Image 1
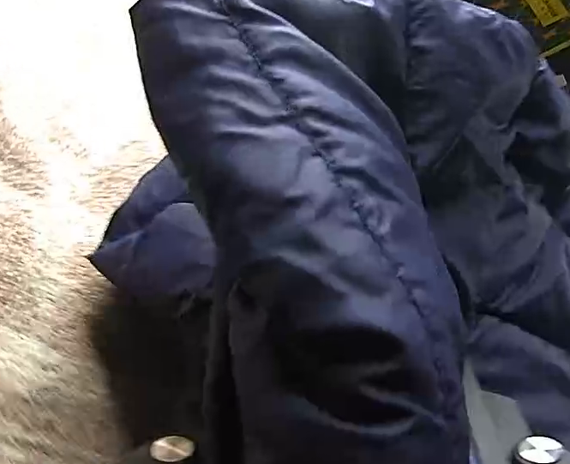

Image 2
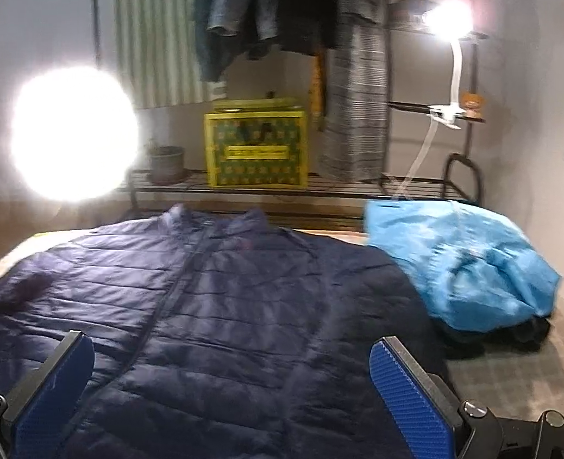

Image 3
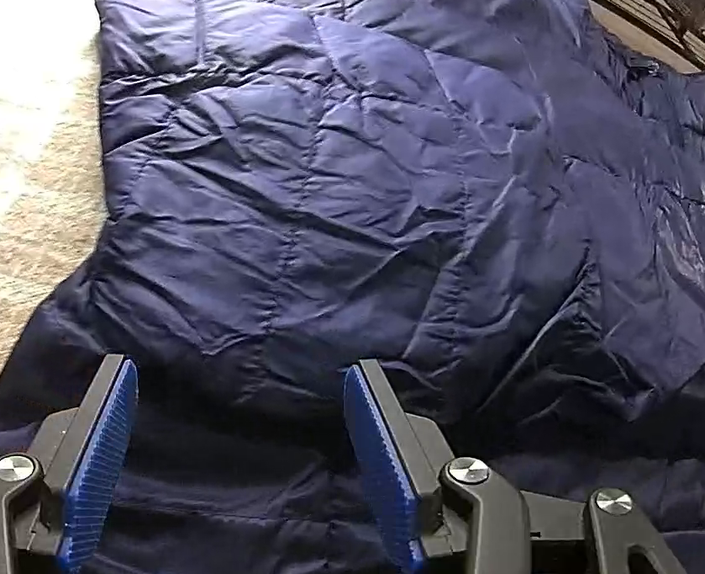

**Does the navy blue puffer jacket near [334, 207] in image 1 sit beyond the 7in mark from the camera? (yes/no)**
no

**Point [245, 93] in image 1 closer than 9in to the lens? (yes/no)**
yes

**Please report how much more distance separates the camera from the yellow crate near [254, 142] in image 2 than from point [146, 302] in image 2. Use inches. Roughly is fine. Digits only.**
25

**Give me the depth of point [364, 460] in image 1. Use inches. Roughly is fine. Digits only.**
3

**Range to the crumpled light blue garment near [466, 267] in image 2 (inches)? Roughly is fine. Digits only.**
17

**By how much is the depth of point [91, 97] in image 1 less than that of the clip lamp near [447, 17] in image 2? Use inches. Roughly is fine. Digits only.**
22

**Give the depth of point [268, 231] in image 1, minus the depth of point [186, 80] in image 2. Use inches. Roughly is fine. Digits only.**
-39

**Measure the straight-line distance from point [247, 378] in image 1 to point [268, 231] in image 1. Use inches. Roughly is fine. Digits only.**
1

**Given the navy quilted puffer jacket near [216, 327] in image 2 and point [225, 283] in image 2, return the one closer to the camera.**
navy quilted puffer jacket near [216, 327] in image 2

